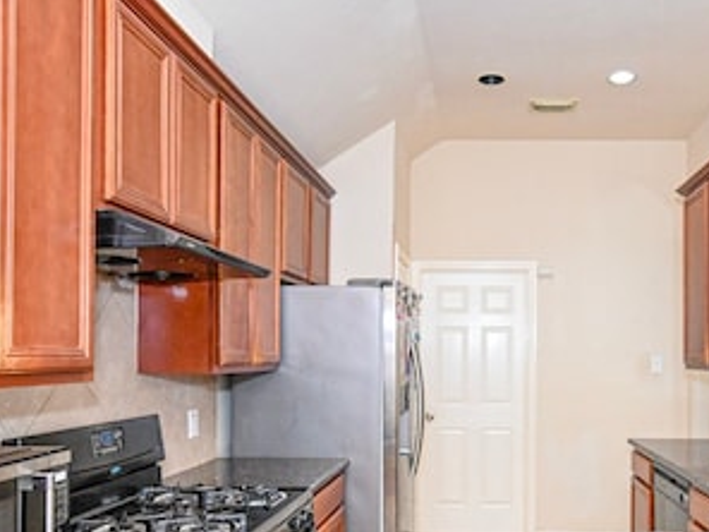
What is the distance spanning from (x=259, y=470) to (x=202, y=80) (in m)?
1.54

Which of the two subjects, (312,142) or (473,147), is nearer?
(312,142)

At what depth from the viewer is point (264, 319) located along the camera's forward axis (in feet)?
10.1

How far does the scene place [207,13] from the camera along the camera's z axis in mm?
2756

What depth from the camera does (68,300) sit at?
1689mm

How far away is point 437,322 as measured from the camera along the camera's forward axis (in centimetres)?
502

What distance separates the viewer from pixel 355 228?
4.36 metres

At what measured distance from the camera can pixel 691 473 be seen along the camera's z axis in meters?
2.59

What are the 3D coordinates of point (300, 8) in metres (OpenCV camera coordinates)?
(-0.18, -1.01, 2.97)

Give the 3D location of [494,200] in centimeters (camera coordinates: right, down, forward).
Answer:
(105, -47, 504)

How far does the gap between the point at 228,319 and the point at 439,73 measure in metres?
2.03

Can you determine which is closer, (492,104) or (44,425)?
(44,425)

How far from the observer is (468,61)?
150 inches

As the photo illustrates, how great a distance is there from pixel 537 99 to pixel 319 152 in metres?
1.36

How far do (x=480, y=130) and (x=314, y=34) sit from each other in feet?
6.57

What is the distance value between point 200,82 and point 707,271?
250cm

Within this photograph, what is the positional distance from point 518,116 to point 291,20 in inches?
79.9

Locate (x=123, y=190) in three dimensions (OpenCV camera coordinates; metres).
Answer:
(-0.57, -0.18, 1.92)

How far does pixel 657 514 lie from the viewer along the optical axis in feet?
9.84

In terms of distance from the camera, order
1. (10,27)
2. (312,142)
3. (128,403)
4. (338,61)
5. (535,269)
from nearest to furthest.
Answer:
1. (10,27)
2. (128,403)
3. (338,61)
4. (312,142)
5. (535,269)

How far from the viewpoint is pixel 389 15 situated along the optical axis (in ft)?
10.8

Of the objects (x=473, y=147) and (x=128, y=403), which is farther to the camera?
(x=473, y=147)

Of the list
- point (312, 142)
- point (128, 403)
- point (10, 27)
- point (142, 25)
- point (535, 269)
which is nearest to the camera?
point (10, 27)
